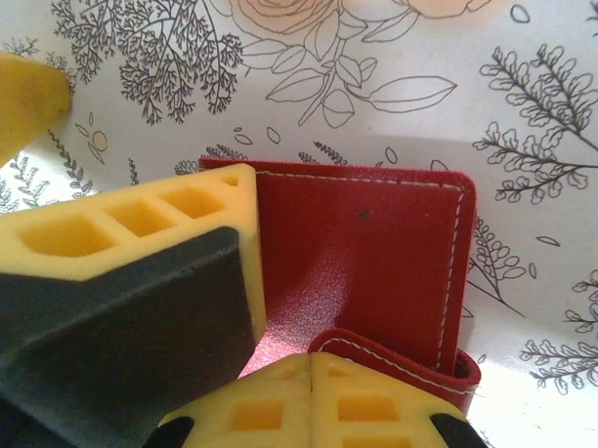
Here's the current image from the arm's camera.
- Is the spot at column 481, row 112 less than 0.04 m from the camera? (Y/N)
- N.
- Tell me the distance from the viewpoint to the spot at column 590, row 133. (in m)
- 0.080 m.
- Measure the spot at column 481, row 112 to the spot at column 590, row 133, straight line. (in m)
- 0.023 m.
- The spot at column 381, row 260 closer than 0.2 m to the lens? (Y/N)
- Y.
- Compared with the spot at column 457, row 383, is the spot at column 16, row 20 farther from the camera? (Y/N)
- Y.
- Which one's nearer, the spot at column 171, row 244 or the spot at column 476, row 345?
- The spot at column 171, row 244.
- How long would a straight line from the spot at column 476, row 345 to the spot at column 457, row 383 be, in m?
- 0.023 m.
